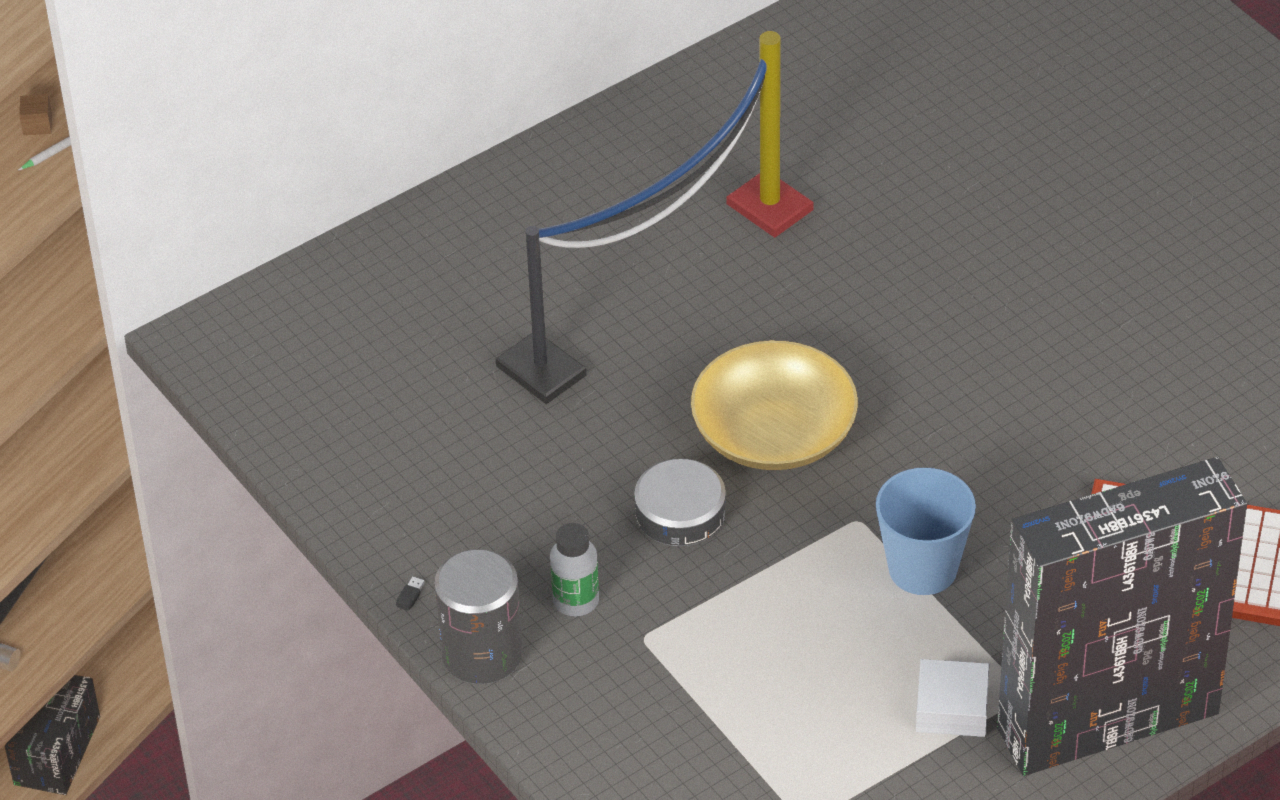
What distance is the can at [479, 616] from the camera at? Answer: Around 3.51 metres.
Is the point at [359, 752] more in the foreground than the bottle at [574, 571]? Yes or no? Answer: no
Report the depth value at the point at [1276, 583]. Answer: Close to 3.62 metres.
